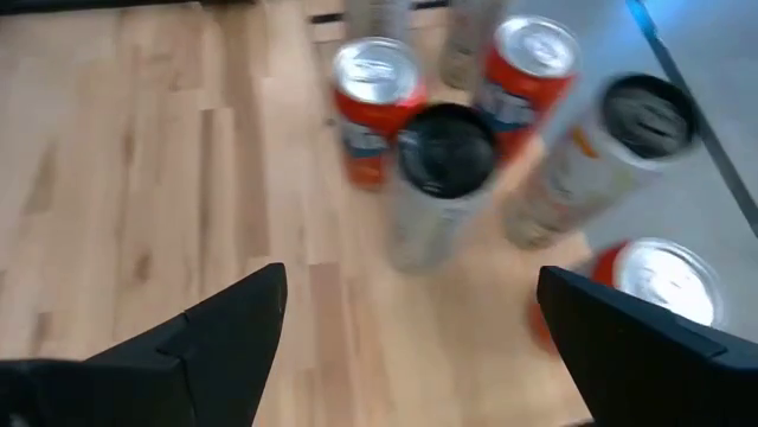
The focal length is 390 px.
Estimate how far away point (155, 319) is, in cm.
43.9
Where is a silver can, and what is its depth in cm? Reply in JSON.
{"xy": [377, 18], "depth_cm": 28.9}
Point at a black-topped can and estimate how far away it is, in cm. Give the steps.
Pixel: (445, 165)
Opposite edges: (392, 181), (487, 194)
Apparent span = √((487 − 392)² + (194 − 181)²) = 96 px
Real span ≈ 4.7 cm
Distance from the camera = focal length × real span ÷ apparent span = 390 × 4.7 ÷ 96 = 19.1 cm
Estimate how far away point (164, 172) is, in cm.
51.0
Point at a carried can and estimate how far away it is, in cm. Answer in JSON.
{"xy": [630, 140], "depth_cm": 19.6}
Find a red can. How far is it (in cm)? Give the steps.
Pixel: (533, 55)
Opposite edges: (485, 57), (551, 106)
Apparent span = √((551 − 485)² + (106 − 57)²) = 82 px
Real span ≈ 5.7 cm
Distance from the camera = focal length × real span ÷ apparent span = 390 × 5.7 ÷ 82 = 27.1 cm
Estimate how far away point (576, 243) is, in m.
0.336
